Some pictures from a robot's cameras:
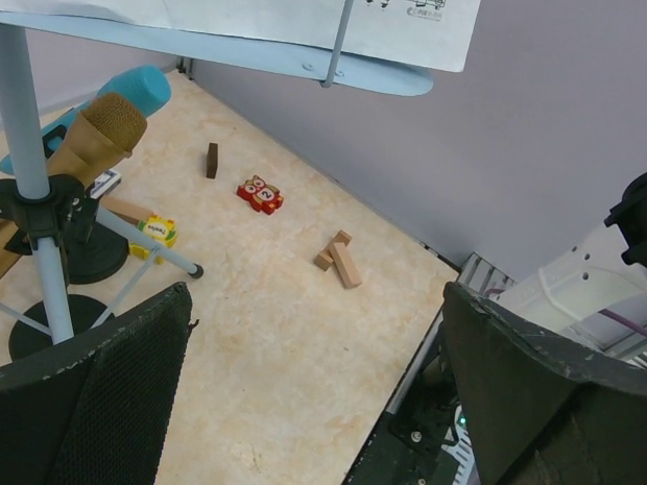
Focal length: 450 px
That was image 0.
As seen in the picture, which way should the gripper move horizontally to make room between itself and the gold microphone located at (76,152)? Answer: Right
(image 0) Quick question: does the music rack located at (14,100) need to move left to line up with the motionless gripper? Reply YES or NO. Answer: NO
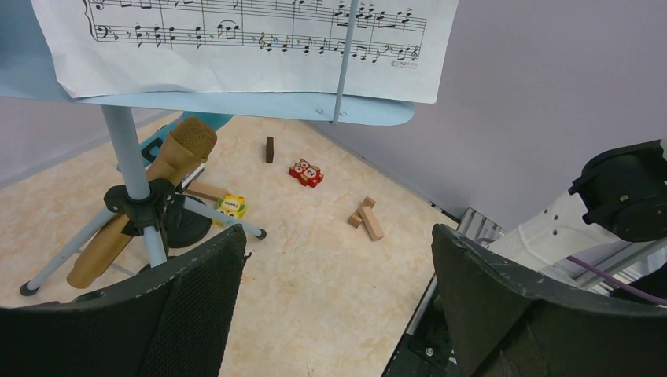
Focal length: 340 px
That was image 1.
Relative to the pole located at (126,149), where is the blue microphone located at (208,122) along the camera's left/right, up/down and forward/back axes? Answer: 2.4cm to the right; 4.4cm up; 11.5cm forward
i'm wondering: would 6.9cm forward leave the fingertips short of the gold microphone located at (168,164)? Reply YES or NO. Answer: YES
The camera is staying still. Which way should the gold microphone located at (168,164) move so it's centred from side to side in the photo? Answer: Right
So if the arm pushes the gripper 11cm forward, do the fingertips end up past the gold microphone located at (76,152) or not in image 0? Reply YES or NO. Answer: NO
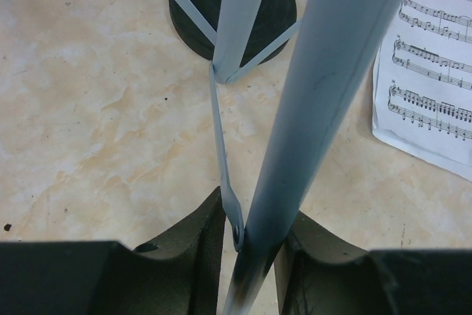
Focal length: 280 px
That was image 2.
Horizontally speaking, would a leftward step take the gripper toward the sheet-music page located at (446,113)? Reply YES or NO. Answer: NO
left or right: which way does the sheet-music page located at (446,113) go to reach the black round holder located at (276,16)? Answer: Left
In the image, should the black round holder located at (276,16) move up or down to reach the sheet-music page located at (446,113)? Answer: Down
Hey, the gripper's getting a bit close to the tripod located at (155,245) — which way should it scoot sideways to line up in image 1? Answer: Left
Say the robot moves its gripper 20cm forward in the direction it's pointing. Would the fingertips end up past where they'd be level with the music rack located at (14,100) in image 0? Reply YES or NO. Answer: YES
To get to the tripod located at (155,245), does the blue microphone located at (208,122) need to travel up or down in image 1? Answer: Down
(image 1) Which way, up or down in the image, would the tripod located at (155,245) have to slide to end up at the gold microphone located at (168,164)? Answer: Up
